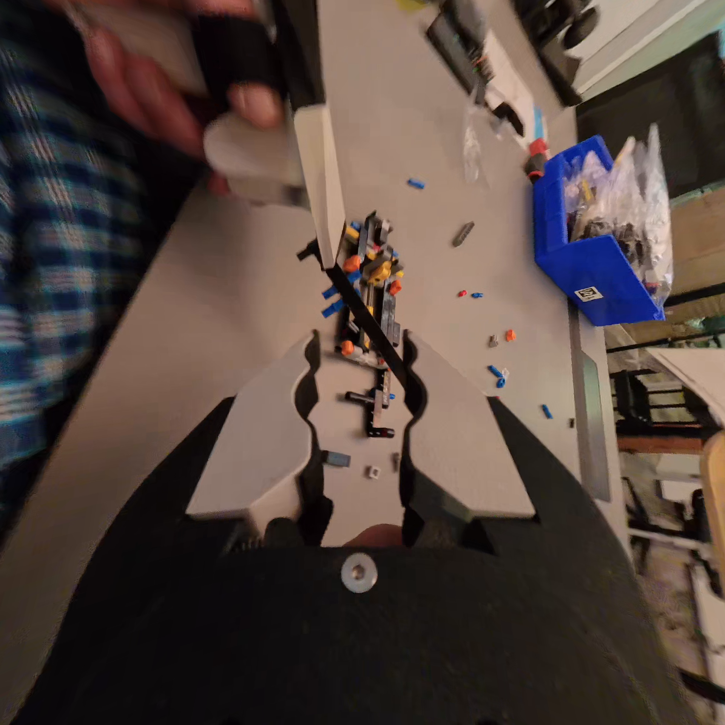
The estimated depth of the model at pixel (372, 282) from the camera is 10.3 inches.
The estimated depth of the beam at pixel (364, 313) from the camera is 6.5 inches.
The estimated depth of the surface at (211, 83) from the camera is 5.0 inches.
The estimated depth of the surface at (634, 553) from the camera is 85.0 inches.
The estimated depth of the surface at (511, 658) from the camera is 1.6 inches.
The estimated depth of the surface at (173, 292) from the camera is 7.0 inches.
